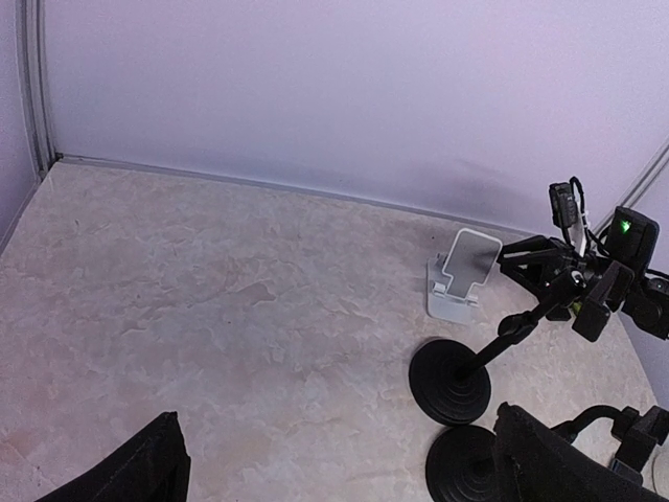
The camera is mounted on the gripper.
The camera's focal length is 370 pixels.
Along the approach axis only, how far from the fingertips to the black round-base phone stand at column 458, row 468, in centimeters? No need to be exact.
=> 13 centimeters.
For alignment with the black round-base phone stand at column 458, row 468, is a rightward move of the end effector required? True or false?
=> True.
